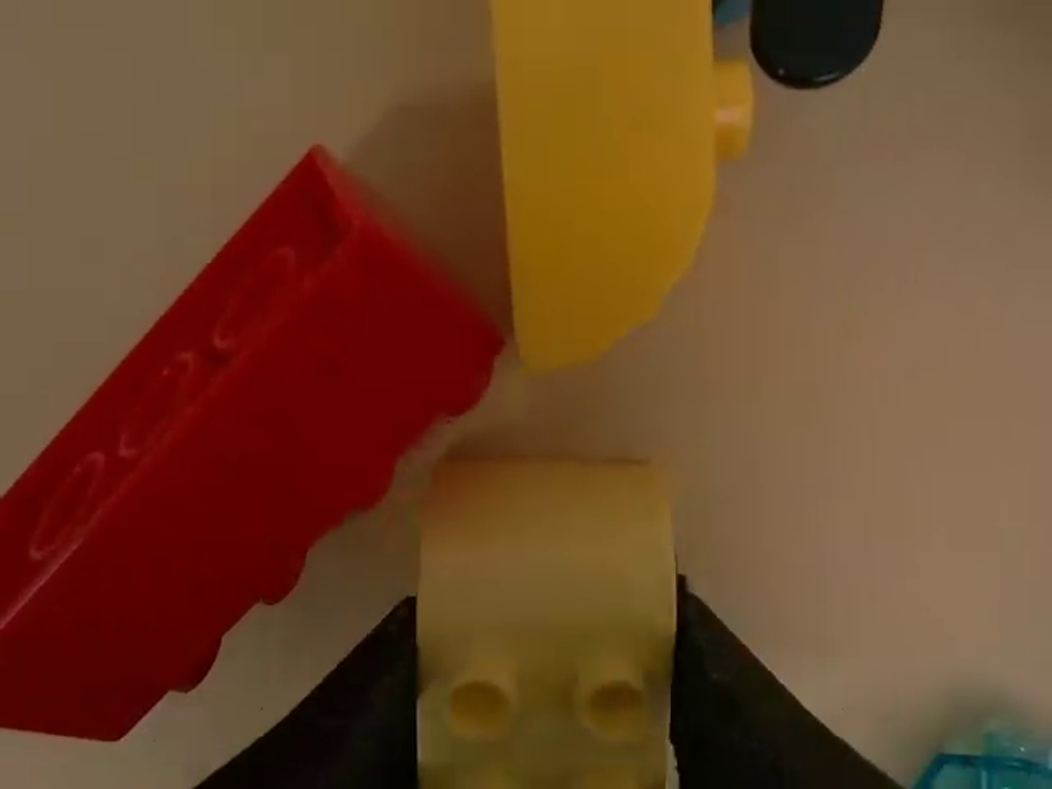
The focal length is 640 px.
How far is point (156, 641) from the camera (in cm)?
7.7
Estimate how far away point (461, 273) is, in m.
0.092
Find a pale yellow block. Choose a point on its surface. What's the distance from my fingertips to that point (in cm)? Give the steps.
Where the fingertips would meet: at (543, 633), depth ≈ 9.5 cm
Pale yellow block: at (546, 617), depth ≈ 8.1 cm
Forward = object depth − fingertip depth = 8.1 − 9.5 = -1.4 cm
Right of the fingertips ≈ 0.0 cm
Down from the fingertips ≈ -0.7 cm
Straight-line distance = √(forward² + right² + down²) = √((-1.4)² + 0.0² + (-0.7)²) = 1.6 cm
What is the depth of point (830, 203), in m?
0.091
